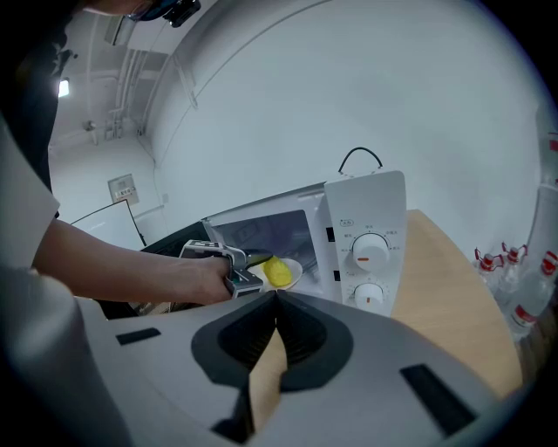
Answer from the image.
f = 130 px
Please identify which of the surface at (393,281) and the plate at (295,272) is nearest the camera. Answer in JSON. Answer: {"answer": "surface at (393,281)"}
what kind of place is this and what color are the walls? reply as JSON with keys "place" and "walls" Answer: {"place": "indoor room", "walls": "white"}
Judge whether the surface at (196,266) lies more than 3 inches away from the camera. Answer in JSON. Answer: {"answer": true}
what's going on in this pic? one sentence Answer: Seen from a wrist-style fisheye camera, a person's arm works a gripper near a yellow item on a white dish by a white microwave with two dials.
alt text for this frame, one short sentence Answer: A hand-held gripper holds a yellow item at the open door of a white microwave.
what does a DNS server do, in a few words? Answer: Translates domain names to IP addresses
Please report the distance between the lens and the point at (276,271). Answer in inches. Answer in JSON. Answer: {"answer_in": 10.7}
